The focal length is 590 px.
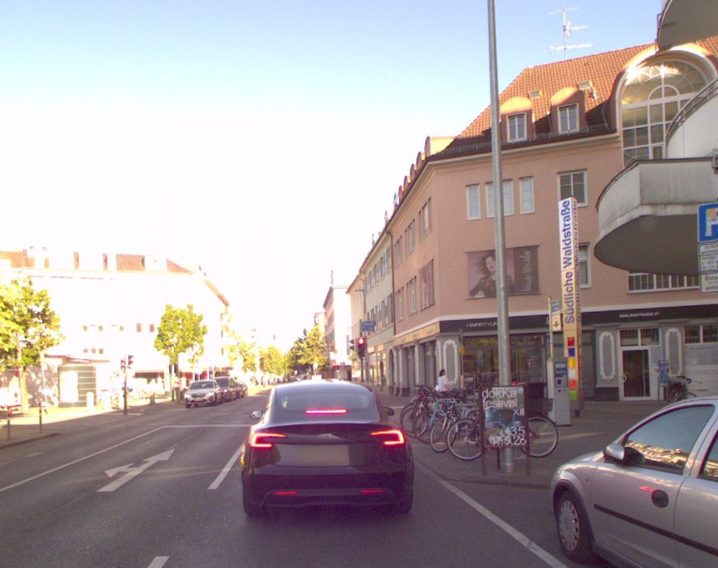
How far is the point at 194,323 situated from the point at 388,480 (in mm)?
49674

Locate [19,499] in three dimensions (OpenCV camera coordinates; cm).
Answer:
(-457, 282, 719)

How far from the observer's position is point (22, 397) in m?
31.4

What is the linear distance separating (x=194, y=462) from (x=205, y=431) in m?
6.54

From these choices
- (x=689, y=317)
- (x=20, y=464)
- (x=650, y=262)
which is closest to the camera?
(x=20, y=464)

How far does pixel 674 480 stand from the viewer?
11.5ft

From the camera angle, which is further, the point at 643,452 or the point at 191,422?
the point at 191,422

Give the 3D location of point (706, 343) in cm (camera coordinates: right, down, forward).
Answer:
(1367, 251, 2534)

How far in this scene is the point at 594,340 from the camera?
26.5m

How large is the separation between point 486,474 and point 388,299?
1363 inches

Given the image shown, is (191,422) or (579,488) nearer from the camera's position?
(579,488)

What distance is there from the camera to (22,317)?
102 ft

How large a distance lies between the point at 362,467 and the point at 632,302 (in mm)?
23376

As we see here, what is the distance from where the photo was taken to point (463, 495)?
7.13 m

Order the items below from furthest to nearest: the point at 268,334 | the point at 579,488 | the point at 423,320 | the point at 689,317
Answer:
the point at 268,334, the point at 423,320, the point at 689,317, the point at 579,488

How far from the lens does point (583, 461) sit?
185 inches

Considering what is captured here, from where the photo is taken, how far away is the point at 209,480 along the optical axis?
8.25 meters

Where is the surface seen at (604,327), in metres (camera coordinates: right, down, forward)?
(10.08, 1.96, 26.19)

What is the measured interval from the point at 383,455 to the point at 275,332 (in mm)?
59467

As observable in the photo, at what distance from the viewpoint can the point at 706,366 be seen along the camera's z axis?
2522 centimetres

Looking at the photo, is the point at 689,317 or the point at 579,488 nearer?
the point at 579,488

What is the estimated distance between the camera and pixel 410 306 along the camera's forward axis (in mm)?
35140

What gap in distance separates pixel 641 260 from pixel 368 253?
35.5m
